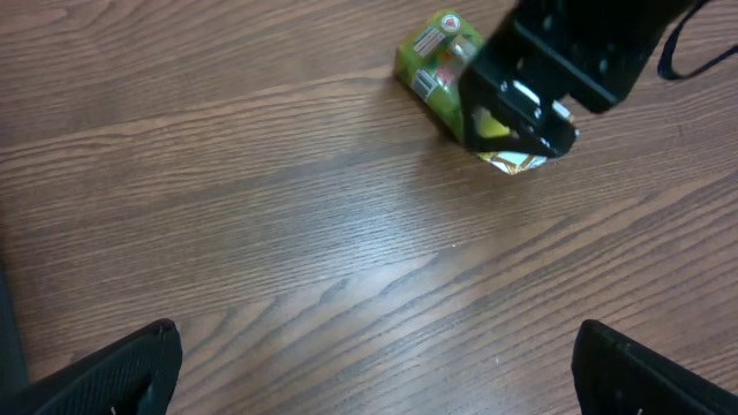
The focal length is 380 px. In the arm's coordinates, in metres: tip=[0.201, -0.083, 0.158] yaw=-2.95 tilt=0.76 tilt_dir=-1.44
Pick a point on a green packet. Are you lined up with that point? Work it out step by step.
Green packet: pixel (436, 51)
Going straight down, the gripper lands at: (353, 331)
Error right in the image ≈ 0.056 m
Error up in the image ≈ 0.197 m
Image right, in the arm's axes = (cos(yaw), sin(yaw)) = (cos(-2.95), sin(-2.95)) = (-0.982, -0.190)
Image up, in the arm's axes = (-sin(yaw), cos(yaw)) = (0.190, -0.982)
Move = error right · image right + error up · image up = 0.056 · (-0.982, -0.190) + 0.197 · (0.190, -0.982) = (-0.018, -0.204) m
Goal = tip + move = (0.201, -0.083) + (-0.018, -0.204) = (0.183, -0.287) m
Length of the move = √((-0.018)² + (-0.204)²) = 0.205 m
Lined up (within 0.02 m)? 0.205 ≥ 0.02, so no
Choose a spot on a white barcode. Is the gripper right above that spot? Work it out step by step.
White barcode: pixel (423, 85)
Going straight down, the gripper lands at: (353, 331)
Error right in the image ≈ 0.049 m
Error up in the image ≈ 0.178 m
Image right, in the arm's axes = (cos(yaw), sin(yaw)) = (cos(-2.95), sin(-2.95)) = (-0.982, -0.190)
Image up, in the arm's axes = (-sin(yaw), cos(yaw)) = (0.190, -0.982)
Move = error right · image right + error up · image up = 0.049 · (-0.982, -0.190) + 0.178 · (0.190, -0.982) = (-0.014, -0.184) m
Goal = tip + move = (0.201, -0.083) + (-0.014, -0.184) = (0.187, -0.267) m
Length of the move = √((-0.014)² + (-0.184)²) = 0.185 m
Lined up (within 0.02 m)? 0.185 ≥ 0.02, so no
